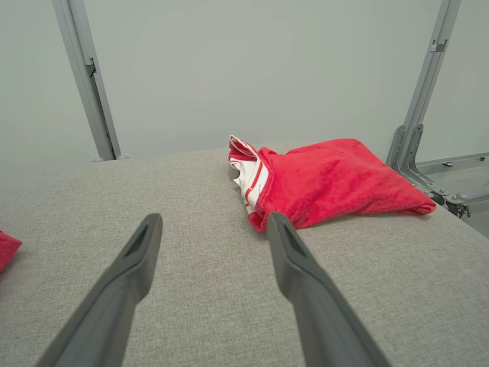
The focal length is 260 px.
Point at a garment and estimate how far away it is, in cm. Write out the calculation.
Position in the image: (317, 183)
Endpoints: (237, 183), (415, 188)
Apparent size = sqrt((415 - 237)**2 + (188 - 183)**2) = 178 px
Physical size ~ 20.0 cm
Distance = focal length * physical size / apparent size = 260 * 20.0 / 178 = 29.2 cm
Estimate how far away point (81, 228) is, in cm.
27.6
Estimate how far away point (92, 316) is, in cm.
6.3
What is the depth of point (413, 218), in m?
0.284
